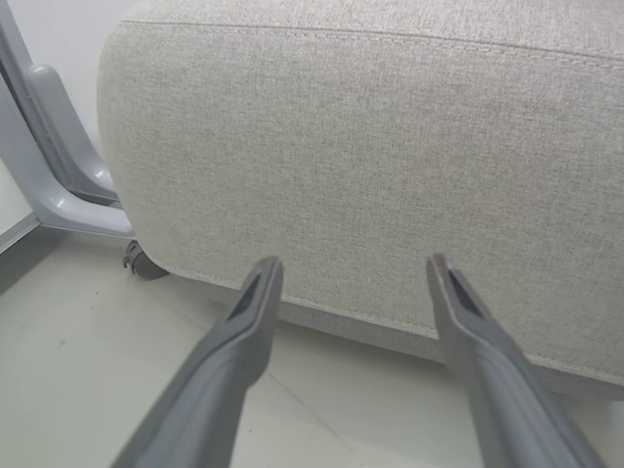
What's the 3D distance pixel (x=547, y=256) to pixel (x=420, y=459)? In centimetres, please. Just about 24.3 centimetres.
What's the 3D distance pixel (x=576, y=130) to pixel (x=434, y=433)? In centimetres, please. Just about 31.1 centimetres.
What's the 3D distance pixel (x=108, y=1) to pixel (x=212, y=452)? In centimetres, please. Just about 72.1 centimetres.
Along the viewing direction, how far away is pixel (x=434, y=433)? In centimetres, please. 36.3 centimetres from the camera.
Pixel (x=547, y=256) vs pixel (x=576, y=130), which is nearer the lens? Pixel (x=576, y=130) is nearer.
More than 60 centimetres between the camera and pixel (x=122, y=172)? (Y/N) N
